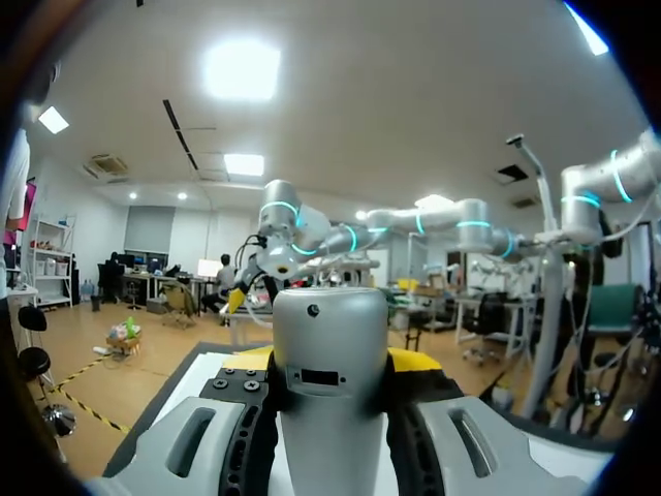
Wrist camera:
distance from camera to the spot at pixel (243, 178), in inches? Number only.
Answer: 134.6
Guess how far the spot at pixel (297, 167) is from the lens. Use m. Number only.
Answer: 3.158
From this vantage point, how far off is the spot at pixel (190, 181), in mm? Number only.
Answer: 3254
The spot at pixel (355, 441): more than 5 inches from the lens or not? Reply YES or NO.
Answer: NO
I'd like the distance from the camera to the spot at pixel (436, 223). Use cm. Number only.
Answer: 72.0
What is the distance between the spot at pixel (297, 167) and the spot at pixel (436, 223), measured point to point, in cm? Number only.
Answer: 289.3
